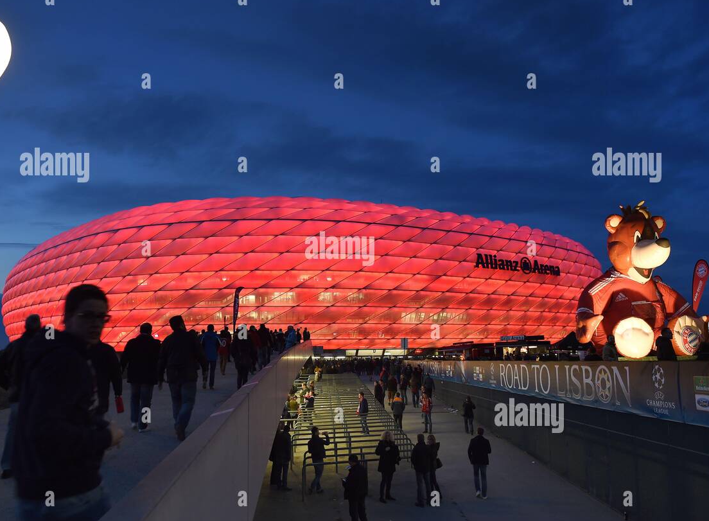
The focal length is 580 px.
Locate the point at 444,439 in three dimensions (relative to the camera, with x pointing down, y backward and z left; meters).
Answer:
(6.62, -21.31, -3.33)

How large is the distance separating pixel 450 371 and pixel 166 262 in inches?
1304

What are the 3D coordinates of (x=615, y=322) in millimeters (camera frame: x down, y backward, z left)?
(1984, -18570, -8282)

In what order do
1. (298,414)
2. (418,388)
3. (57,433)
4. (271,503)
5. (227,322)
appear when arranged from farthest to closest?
(227,322)
(418,388)
(298,414)
(271,503)
(57,433)

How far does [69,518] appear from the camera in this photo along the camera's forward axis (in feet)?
7.78

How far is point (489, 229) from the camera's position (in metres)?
66.4

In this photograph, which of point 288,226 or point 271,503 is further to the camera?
point 288,226

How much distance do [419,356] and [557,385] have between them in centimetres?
4540

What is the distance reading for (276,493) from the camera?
48.6ft

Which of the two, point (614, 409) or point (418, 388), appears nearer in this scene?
point (614, 409)

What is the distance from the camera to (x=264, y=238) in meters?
55.1

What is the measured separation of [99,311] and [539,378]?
15.2 meters

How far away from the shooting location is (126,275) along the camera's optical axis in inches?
2127

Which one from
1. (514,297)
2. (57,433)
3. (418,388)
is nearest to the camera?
(57,433)

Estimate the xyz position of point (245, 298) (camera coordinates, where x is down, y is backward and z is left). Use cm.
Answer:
(355, -5389, 1024)

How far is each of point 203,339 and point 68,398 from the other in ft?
34.1

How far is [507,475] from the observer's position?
53.2 ft

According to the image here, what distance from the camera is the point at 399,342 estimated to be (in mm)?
59022

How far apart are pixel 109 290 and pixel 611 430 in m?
50.2

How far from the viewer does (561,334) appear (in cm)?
7249

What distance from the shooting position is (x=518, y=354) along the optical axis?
37.2 meters

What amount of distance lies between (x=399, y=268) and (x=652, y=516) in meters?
47.3

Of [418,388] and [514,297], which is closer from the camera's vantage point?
[418,388]
